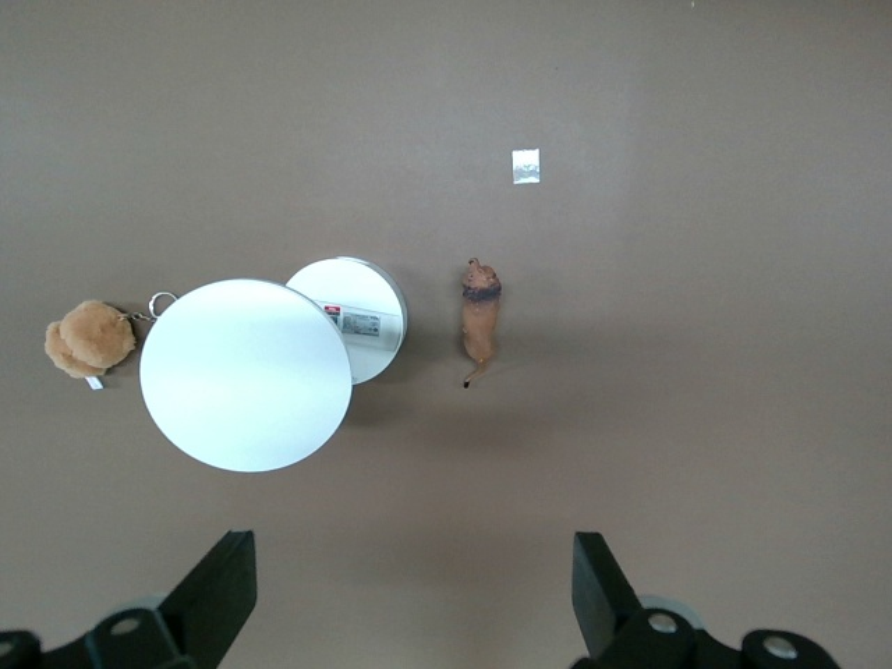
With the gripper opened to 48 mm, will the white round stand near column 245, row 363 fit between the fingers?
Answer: No
